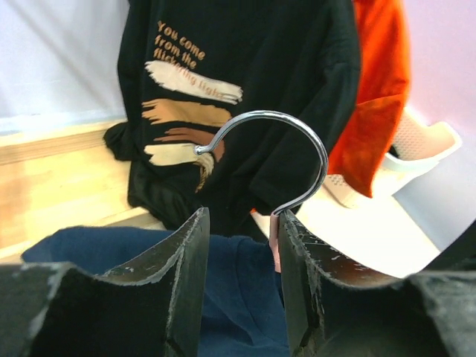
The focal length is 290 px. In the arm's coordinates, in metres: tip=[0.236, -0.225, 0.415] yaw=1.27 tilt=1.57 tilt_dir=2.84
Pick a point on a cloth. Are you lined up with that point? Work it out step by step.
Cloth: at (355, 158)
Where the gripper would land if lowered vertically: (184, 352)
Error right in the picture ~ 0.192 m
Error up in the picture ~ 0.208 m
Picture right, in the arm's axes = (cos(yaw), sin(yaw)) = (cos(1.27), sin(1.27)) = (0.296, 0.955)
Picture up, in the arm's axes = (-sin(yaw), cos(yaw)) = (-0.955, 0.296)
Move = error right * picture right + error up * picture up = 0.192 * (0.296, 0.955) + 0.208 * (-0.955, 0.296) = (-0.142, 0.245) m
New position = tip + move = (0.236, -0.225) + (-0.142, 0.245) = (0.094, 0.020) m
Length of the move = sqrt((-0.142)**2 + 0.245**2) = 0.283 m
Lined up (within 0.02 m)? 0.283 >= 0.02, so no
